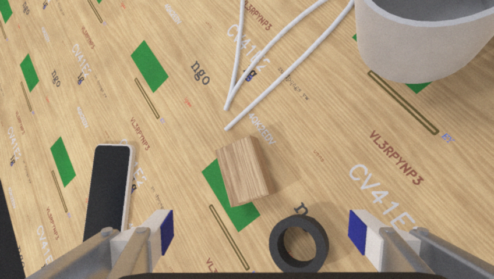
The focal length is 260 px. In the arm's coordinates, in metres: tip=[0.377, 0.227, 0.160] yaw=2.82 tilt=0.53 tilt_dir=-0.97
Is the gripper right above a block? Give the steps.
Block: pixel (244, 171)
Spot straight below the gripper: (301, 205)
Error right in the picture: about -0.046 m
Error up in the picture: about 0.030 m
Picture right, in the arm's axes = (cos(yaw), sin(yaw)) = (cos(2.82), sin(2.82)) = (-0.949, 0.316)
Picture up, in the arm's axes = (-sin(yaw), cos(yaw)) = (-0.316, -0.949)
Move = error right * picture right + error up * picture up = -0.046 * (-0.949, 0.316) + 0.030 * (-0.316, -0.949) = (0.034, -0.043) m
New position = tip + move = (0.377, 0.227) + (0.034, -0.043) = (0.411, 0.184) m
Length of the move = sqrt(0.034^2 + (-0.043)^2) = 0.055 m
Lined up (within 0.02 m)? 0.055 >= 0.02, so no
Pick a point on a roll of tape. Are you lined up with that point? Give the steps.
Roll of tape: pixel (283, 254)
Spot straight below the gripper: (301, 205)
Error right in the picture: about -0.014 m
Error up in the picture: about -0.040 m
Picture right, in the arm's axes = (cos(yaw), sin(yaw)) = (cos(2.82), sin(2.82)) = (-0.949, 0.316)
Picture up, in the arm's axes = (-sin(yaw), cos(yaw)) = (-0.316, -0.949)
Move = error right * picture right + error up * picture up = -0.014 * (-0.949, 0.316) + (-0.040) * (-0.316, -0.949) = (0.026, 0.034) m
New position = tip + move = (0.377, 0.227) + (0.026, 0.034) = (0.403, 0.261) m
Length of the move = sqrt(0.026^2 + 0.034^2) = 0.043 m
Lined up (within 0.02 m)? 0.043 >= 0.02, so no
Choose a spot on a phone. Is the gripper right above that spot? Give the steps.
Phone: pixel (109, 189)
Spot straight below the gripper: (301, 205)
Error right in the picture: about -0.237 m
Error up in the picture: about 0.010 m
Picture right, in the arm's axes = (cos(yaw), sin(yaw)) = (cos(2.82), sin(2.82)) = (-0.949, 0.316)
Picture up, in the arm's axes = (-sin(yaw), cos(yaw)) = (-0.316, -0.949)
Move = error right * picture right + error up * picture up = -0.237 * (-0.949, 0.316) + 0.010 * (-0.316, -0.949) = (0.222, -0.084) m
New position = tip + move = (0.377, 0.227) + (0.222, -0.084) = (0.599, 0.143) m
Length of the move = sqrt(0.222^2 + (-0.084)^2) = 0.237 m
Lined up (within 0.02 m)? 0.237 >= 0.02, so no
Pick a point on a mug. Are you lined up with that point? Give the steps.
Mug: pixel (421, 40)
Spot straight below the gripper: (301, 205)
Error right in the picture: about 0.087 m
Error up in the picture: about 0.103 m
Picture right, in the arm's axes = (cos(yaw), sin(yaw)) = (cos(2.82), sin(2.82)) = (-0.949, 0.316)
Picture up, in the arm's axes = (-sin(yaw), cos(yaw)) = (-0.316, -0.949)
Move = error right * picture right + error up * picture up = 0.087 * (-0.949, 0.316) + 0.103 * (-0.316, -0.949) = (-0.115, -0.070) m
New position = tip + move = (0.377, 0.227) + (-0.115, -0.070) = (0.262, 0.157) m
Length of the move = sqrt((-0.115)^2 + (-0.070)^2) = 0.135 m
Lined up (within 0.02 m)? 0.135 >= 0.02, so no
